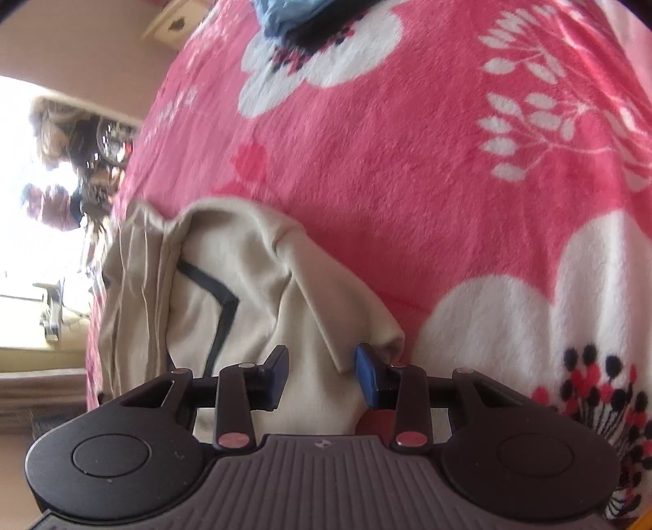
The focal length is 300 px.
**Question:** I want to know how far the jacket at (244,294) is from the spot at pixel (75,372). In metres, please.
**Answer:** 1.888

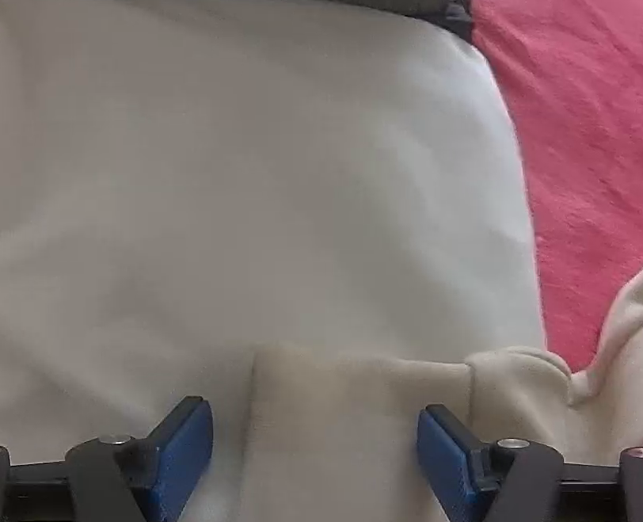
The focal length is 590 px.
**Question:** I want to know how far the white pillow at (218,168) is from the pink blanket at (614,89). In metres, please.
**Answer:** 0.258

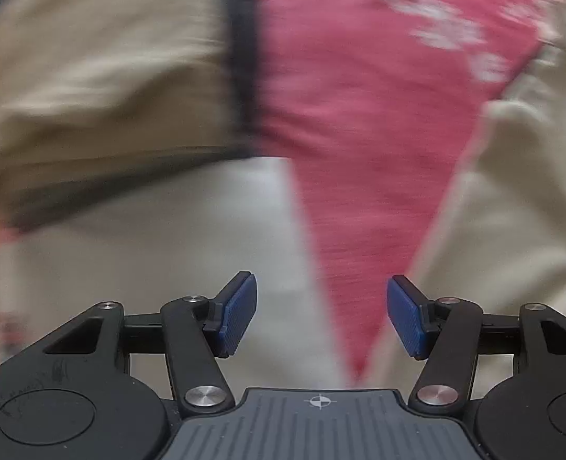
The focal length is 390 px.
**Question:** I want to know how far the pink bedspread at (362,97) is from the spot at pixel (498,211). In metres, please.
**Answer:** 0.158

